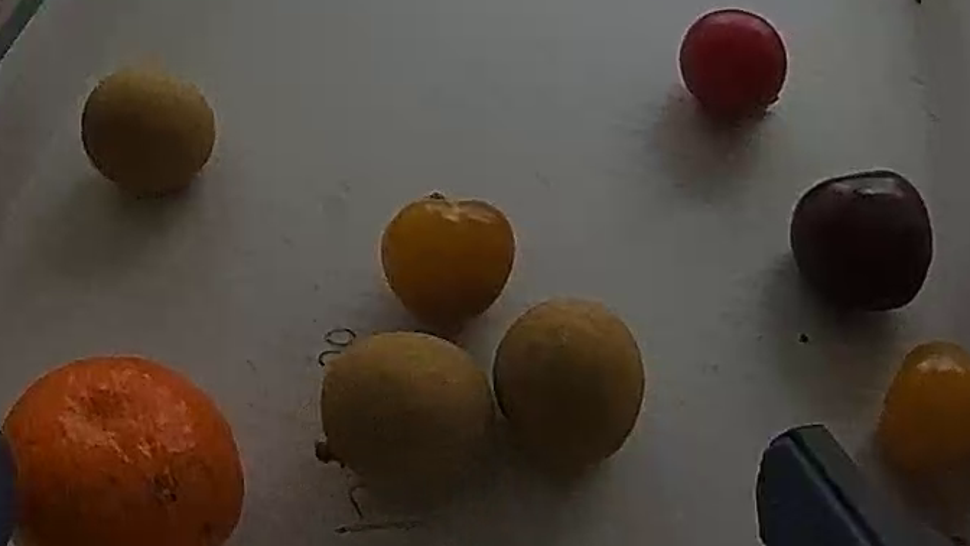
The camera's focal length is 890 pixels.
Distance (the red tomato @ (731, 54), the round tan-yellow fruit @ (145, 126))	11.7 cm
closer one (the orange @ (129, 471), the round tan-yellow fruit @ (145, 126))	the orange
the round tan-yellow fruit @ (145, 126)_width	2.7 cm
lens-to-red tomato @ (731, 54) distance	16.8 cm
